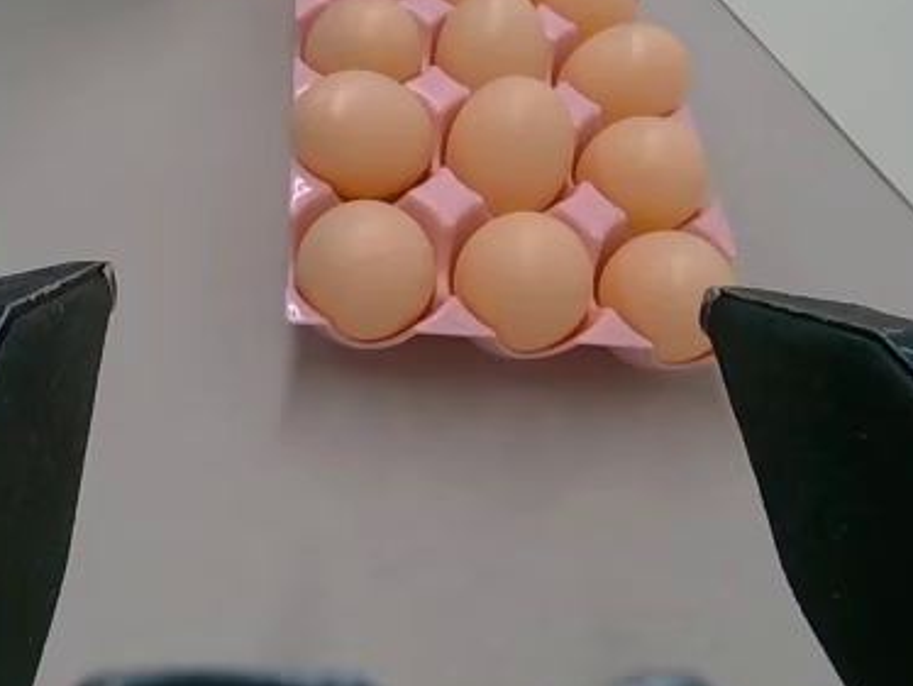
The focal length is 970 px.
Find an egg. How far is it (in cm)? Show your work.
Location: (523, 272)
Edges: (480, 230), (577, 327)
Span in the image = √((577 - 480)² + (327 - 230)²) = 137 px
Physical span ≈ 3.8 cm
Depth = focal length · physical span / span in the image = 970 · 3.8 / 137 = 26.9 cm
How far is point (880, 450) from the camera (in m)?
0.07
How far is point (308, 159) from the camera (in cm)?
28.9
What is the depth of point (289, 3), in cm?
40.2
